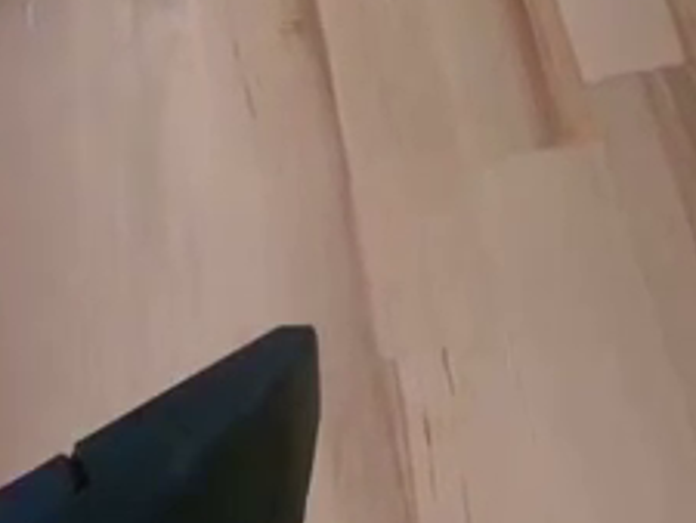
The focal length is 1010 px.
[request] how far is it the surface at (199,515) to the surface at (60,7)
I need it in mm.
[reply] about 366mm
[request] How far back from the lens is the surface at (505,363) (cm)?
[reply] about 32.7cm
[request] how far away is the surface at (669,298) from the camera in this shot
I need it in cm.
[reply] about 32.9cm
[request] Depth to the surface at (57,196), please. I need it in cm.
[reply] about 37.3cm
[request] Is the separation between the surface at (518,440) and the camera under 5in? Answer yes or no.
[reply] no
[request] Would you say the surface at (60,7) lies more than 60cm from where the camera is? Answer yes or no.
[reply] no
